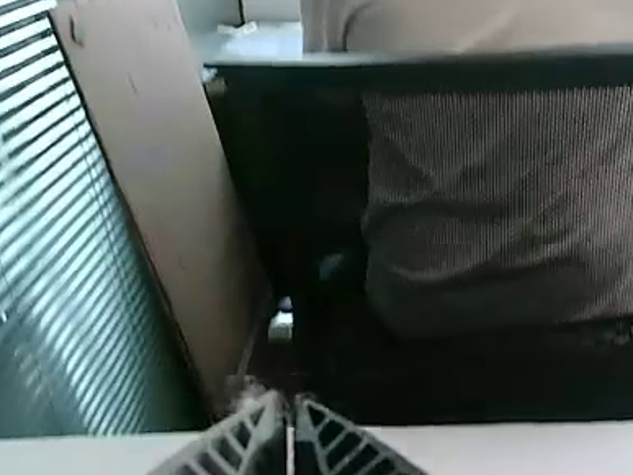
### What's the distance from my viewpoint to the spot at pixel (625,292) (centimeters)? Leave out the unit.
70.2

### Now determine: the spot at pixel (581,104) or the spot at pixel (319,367), which is farther from the camera?
spot at pixel (319,367)

### What's the camera depth reading for the spot at pixel (525,370) (centimeters)? Leave out the unit.
74.6

